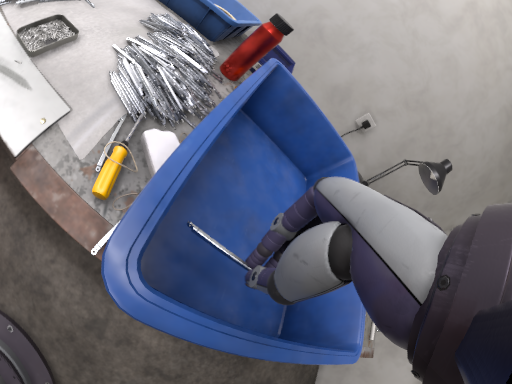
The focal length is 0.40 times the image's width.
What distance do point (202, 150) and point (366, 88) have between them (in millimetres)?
947

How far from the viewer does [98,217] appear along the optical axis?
0.18 m

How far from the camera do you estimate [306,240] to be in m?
0.09

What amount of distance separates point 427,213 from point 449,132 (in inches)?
26.28

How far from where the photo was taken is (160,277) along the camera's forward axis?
0.654ft

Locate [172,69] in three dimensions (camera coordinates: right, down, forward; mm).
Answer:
(-146, -214, 294)

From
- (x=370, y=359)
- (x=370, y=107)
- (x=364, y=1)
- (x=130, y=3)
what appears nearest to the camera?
(x=130, y=3)

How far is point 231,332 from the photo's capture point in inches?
3.87

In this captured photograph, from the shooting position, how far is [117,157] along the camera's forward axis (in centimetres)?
19.7

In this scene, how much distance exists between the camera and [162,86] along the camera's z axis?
0.28m

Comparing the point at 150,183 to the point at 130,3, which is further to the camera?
the point at 130,3

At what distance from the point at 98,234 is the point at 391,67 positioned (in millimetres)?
1085

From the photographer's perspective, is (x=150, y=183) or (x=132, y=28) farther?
(x=132, y=28)

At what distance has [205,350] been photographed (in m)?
0.77

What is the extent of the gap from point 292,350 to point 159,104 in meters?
0.34

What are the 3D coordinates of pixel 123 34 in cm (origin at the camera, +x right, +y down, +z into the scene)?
(-26.5, -31.6, 26.3)

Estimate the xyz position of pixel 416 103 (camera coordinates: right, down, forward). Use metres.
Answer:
(0.775, -0.427, 0.712)

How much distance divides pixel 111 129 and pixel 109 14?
0.34 meters

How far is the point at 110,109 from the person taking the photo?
0.22 m

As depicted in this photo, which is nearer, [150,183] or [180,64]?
[150,183]

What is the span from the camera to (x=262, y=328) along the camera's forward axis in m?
0.26

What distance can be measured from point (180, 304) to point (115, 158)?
188 mm

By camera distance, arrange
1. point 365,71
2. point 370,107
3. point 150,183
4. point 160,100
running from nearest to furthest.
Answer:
1. point 150,183
2. point 160,100
3. point 365,71
4. point 370,107
